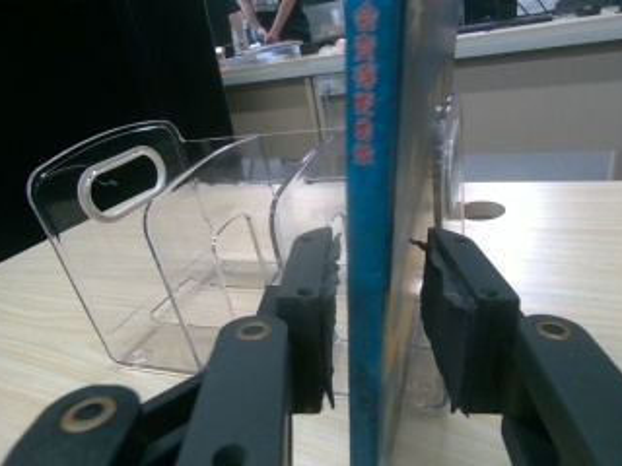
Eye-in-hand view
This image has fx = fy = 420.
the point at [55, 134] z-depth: 1.31 meters.
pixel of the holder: [172, 253]
